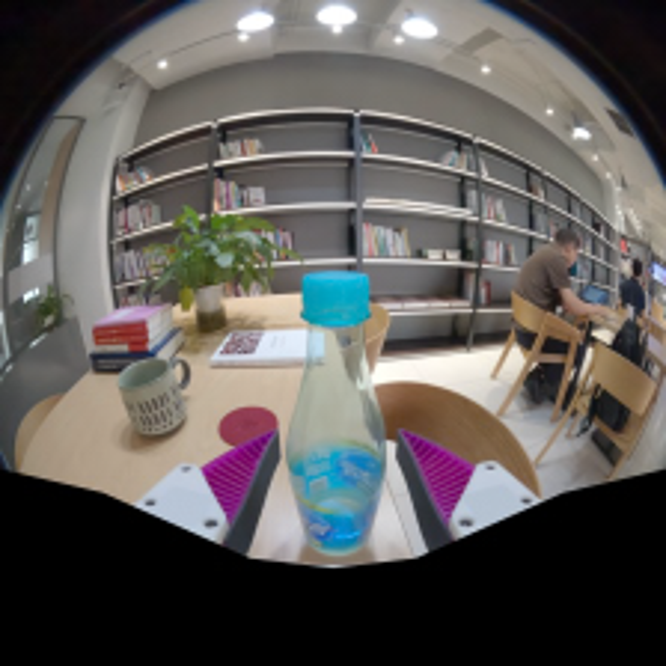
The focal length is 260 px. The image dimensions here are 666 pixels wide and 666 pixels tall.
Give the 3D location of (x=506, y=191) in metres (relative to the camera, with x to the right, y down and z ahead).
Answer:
(1.807, -1.467, 1.944)

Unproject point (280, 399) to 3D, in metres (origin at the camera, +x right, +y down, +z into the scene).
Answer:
(-0.086, 0.110, 0.407)

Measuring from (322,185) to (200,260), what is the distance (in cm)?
169.1

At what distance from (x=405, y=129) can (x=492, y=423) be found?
238.9cm

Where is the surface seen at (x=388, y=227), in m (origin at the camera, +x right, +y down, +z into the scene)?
(0.459, -0.891, 2.059)

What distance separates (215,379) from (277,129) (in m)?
2.19

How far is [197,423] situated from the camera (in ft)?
1.10

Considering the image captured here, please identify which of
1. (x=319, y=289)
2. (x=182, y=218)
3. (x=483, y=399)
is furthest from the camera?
(x=483, y=399)

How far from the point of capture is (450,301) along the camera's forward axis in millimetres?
2134

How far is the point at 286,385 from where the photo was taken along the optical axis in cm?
45.1

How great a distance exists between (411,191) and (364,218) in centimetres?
51.4

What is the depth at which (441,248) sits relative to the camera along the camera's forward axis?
2.17 m

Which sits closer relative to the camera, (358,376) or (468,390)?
(358,376)

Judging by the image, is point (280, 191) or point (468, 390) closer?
point (468, 390)

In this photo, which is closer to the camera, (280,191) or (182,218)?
(182,218)

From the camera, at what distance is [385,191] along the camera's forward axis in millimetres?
1942

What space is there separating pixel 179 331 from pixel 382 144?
7.114 feet

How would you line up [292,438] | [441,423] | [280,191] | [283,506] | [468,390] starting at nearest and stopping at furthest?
[292,438]
[283,506]
[441,423]
[468,390]
[280,191]

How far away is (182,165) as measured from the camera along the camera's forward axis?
1627 millimetres

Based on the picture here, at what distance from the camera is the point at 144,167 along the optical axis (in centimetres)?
140.7

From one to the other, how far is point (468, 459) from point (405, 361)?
1797 mm

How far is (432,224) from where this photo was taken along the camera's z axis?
208.6 centimetres

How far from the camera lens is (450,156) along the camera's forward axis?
66.82 inches
